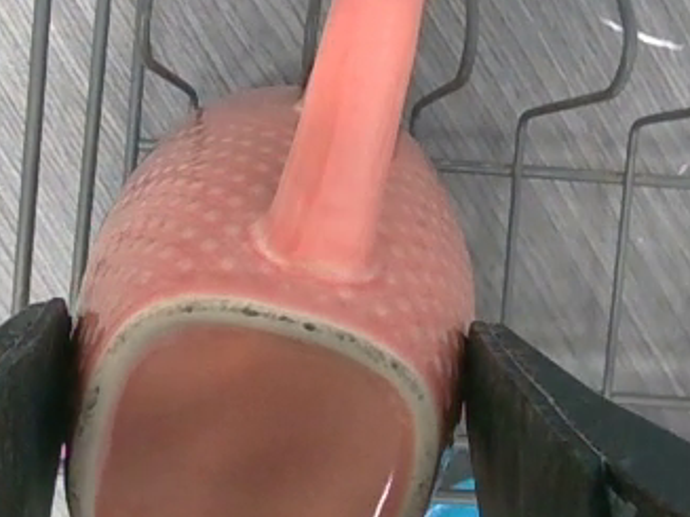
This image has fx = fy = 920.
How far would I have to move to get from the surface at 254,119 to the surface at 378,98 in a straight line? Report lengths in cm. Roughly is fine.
About 3 centimeters.

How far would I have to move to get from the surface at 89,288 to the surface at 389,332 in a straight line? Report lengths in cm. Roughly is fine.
About 5 centimeters.

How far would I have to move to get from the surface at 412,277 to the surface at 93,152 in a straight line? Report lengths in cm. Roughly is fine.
About 16 centimeters.

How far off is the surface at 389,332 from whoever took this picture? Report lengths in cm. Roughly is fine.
About 13 centimeters.

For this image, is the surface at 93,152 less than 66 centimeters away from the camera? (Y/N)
Y.

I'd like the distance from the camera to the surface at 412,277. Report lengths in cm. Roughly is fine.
About 14 centimeters.

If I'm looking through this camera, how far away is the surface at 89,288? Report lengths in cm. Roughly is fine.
About 14 centimeters.

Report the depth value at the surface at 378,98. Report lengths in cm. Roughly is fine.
About 14 centimeters.

